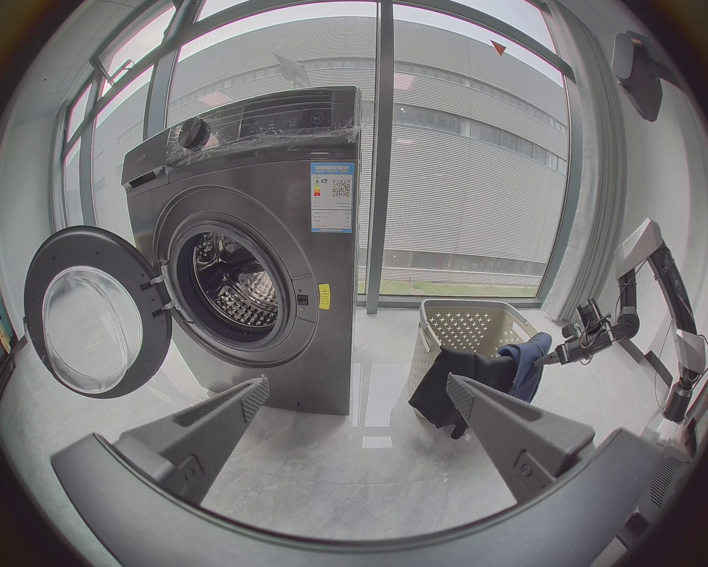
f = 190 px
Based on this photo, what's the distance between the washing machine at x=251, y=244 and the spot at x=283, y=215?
The Euclidean distance from the washing machine at x=251, y=244 to the spot at x=283, y=215 measures 0.087 m.
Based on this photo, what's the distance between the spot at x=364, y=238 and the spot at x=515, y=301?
The Euclidean distance from the spot at x=364, y=238 to the spot at x=515, y=301 measures 1.286 m.
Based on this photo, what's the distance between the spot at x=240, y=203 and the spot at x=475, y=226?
The Euclidean distance from the spot at x=240, y=203 to the spot at x=475, y=226 measures 1.249 m.
